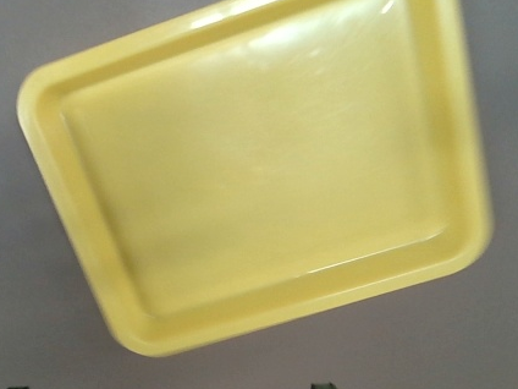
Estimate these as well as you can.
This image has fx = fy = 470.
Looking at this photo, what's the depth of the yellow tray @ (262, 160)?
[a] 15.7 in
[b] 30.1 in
a
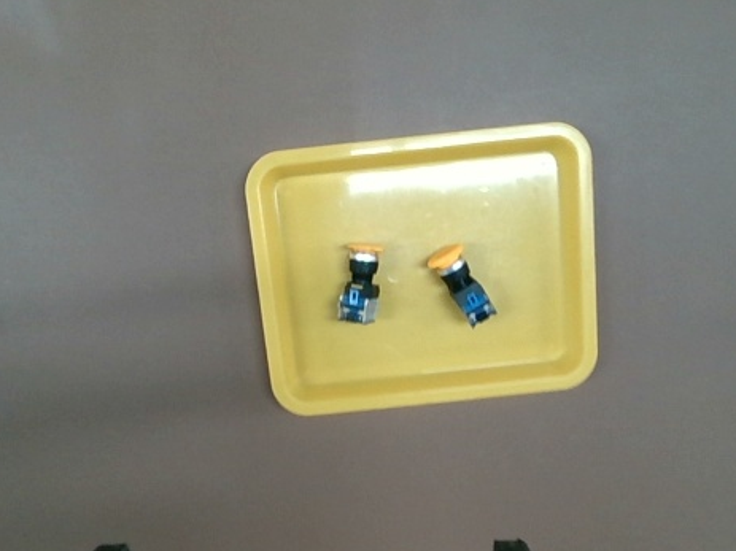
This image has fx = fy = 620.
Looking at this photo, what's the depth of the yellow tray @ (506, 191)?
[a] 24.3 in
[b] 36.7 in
a
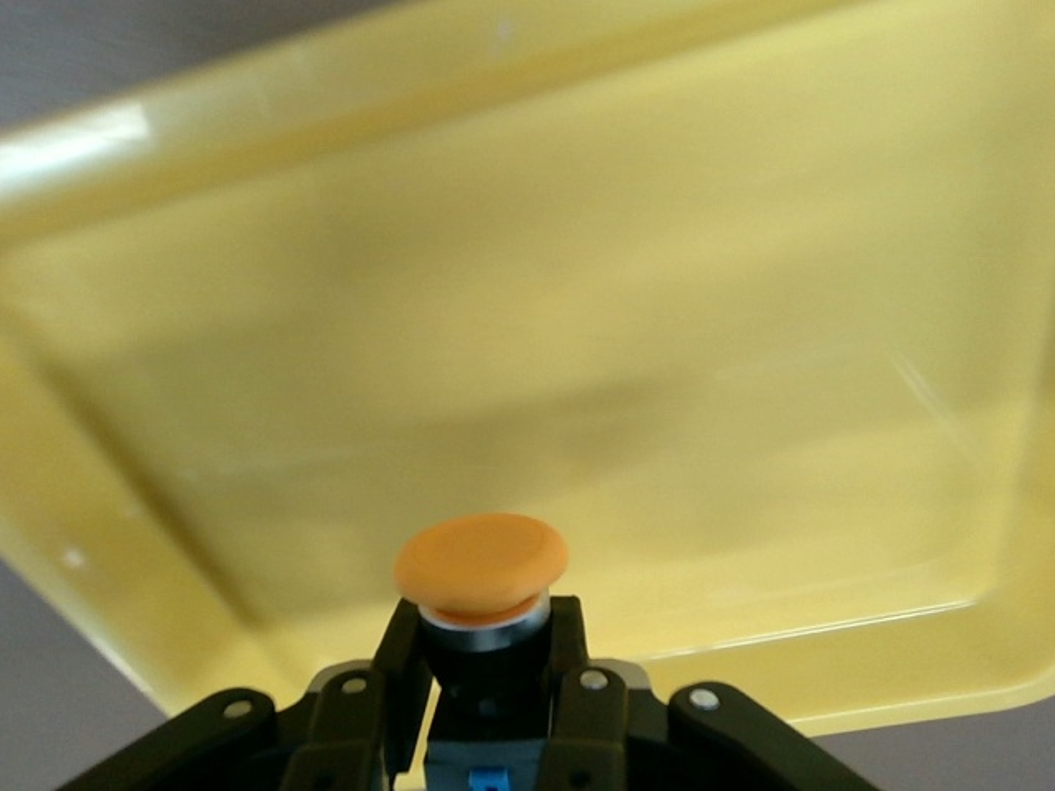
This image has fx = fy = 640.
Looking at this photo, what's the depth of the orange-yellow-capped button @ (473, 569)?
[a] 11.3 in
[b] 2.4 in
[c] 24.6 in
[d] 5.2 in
d
